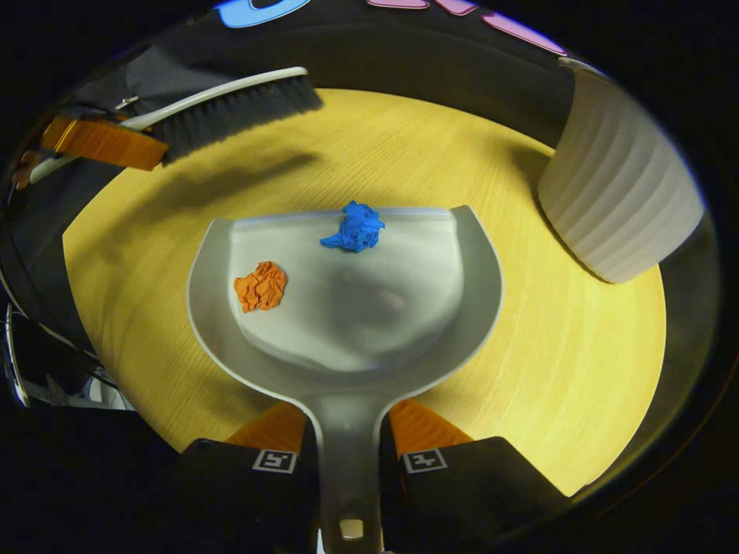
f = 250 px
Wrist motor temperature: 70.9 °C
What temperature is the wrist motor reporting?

70.9 °C

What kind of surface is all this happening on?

It is happening on a yellow wood-grain tabletop.

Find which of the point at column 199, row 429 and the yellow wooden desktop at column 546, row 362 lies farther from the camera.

Looks like the yellow wooden desktop at column 546, row 362.

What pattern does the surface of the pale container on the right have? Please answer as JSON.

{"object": "pale container", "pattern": "wavy ridges"}

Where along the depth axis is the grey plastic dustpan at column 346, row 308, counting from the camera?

16 cm or so.

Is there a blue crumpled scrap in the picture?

Yes, there is.

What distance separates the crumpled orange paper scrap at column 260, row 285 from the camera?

About 16 cm from the camera.

